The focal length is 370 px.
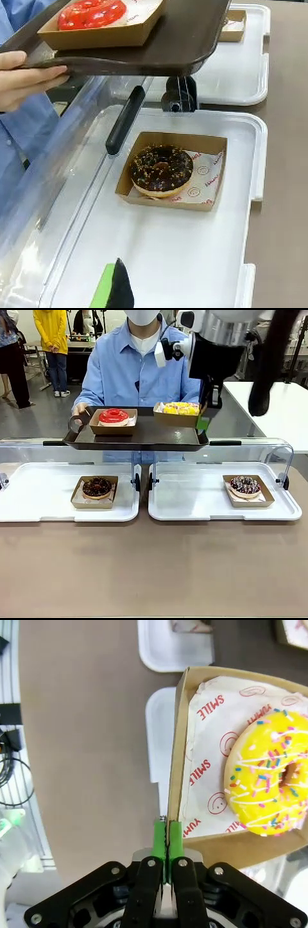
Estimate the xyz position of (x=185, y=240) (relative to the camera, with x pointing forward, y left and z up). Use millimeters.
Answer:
(469, -41, -113)

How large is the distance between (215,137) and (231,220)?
14.0cm

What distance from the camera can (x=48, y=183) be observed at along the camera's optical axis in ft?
1.848

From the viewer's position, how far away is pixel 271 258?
0.456 metres

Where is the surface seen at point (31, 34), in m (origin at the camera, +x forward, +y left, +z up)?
(0.517, 0.188, 0.180)

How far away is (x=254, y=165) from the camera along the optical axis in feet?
1.770

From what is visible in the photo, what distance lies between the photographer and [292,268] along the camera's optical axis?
17.37 inches

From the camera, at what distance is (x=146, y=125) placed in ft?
2.131

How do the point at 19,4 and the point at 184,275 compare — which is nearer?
the point at 184,275

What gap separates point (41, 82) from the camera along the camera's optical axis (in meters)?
0.410

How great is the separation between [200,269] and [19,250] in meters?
0.247

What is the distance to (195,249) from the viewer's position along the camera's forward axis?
45.8cm

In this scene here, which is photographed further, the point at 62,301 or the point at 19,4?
the point at 19,4

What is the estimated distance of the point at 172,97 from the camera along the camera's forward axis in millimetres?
623

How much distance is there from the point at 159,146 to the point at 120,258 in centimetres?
20.7

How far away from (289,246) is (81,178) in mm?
329

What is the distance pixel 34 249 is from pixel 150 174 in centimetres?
19.9

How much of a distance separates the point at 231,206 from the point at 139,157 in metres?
0.161

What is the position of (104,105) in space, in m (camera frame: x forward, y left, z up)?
(0.702, 0.098, 0.094)

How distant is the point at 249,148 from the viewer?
1.942 ft
